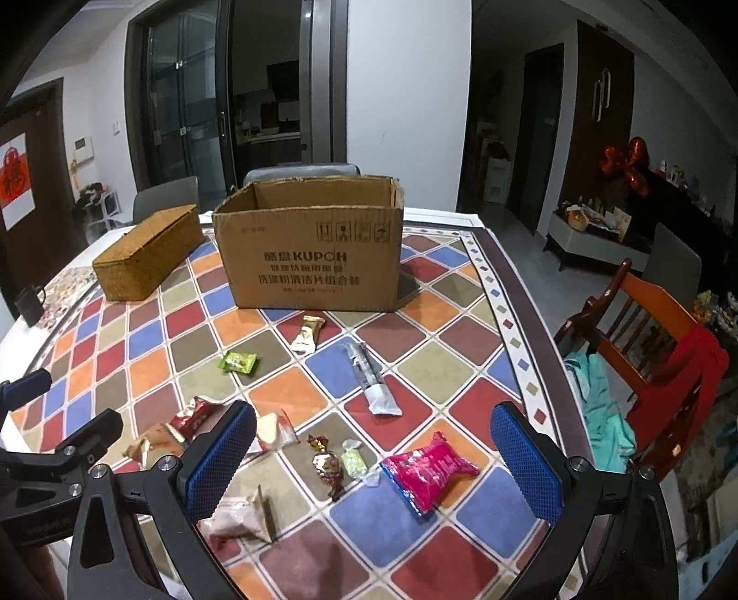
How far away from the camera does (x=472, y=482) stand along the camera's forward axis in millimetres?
201

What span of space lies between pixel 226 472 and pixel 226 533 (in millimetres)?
157

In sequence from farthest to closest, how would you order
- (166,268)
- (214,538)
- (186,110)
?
(186,110) > (166,268) > (214,538)

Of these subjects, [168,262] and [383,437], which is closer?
[383,437]

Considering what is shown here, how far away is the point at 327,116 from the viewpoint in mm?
1298

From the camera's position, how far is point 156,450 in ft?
0.582

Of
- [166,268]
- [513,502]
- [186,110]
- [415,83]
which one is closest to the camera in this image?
[513,502]

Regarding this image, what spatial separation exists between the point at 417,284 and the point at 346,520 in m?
0.344

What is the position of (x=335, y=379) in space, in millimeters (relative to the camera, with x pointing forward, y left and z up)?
(299, 36, -85)

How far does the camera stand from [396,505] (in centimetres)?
19.0

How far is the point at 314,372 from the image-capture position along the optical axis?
305 mm

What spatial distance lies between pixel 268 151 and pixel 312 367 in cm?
357.9

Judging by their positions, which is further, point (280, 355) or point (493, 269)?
point (493, 269)

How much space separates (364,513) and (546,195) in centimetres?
288.7

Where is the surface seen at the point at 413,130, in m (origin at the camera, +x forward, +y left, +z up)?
(1.223, -0.215, 0.846)

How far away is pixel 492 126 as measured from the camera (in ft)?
10.021

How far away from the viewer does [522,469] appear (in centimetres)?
7.3

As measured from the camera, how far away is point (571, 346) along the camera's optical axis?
499 mm

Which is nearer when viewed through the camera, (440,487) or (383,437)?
(440,487)

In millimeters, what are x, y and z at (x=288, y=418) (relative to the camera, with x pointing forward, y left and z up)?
(256, 80, -116)

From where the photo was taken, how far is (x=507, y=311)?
15.40 inches

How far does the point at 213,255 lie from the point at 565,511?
637 millimetres

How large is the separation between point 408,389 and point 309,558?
7.69 inches
